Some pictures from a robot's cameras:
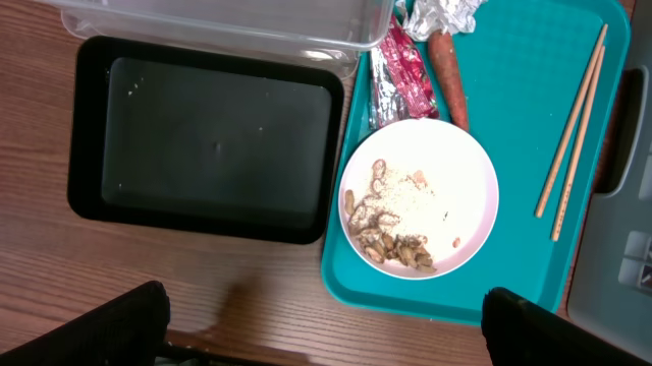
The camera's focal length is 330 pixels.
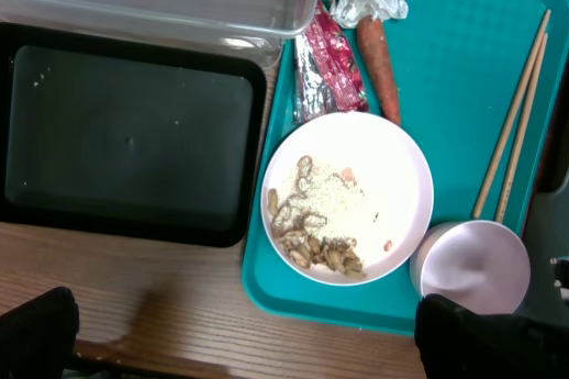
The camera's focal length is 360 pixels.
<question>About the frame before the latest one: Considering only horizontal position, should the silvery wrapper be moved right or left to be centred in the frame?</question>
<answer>Left.</answer>
